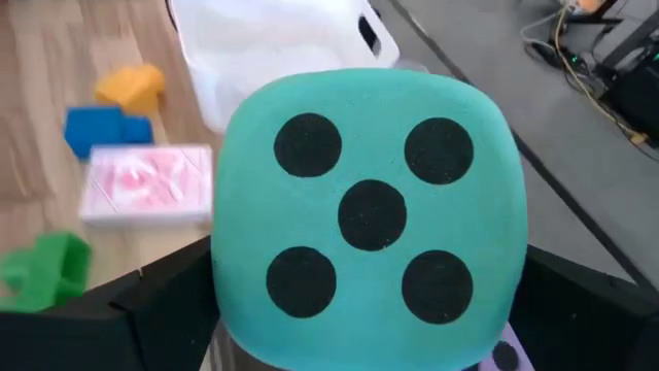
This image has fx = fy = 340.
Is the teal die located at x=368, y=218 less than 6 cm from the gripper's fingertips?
yes
